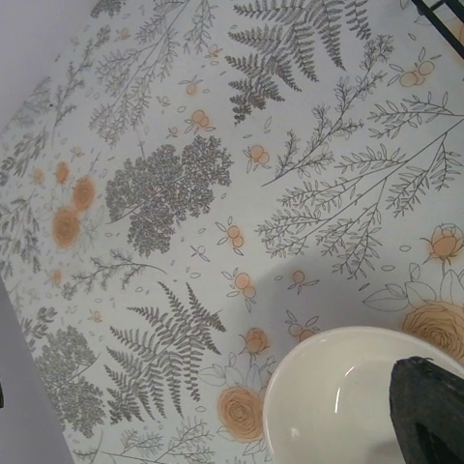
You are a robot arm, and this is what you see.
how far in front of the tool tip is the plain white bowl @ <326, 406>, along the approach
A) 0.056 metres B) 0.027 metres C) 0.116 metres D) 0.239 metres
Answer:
C)
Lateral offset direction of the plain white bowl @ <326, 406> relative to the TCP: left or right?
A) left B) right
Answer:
B)
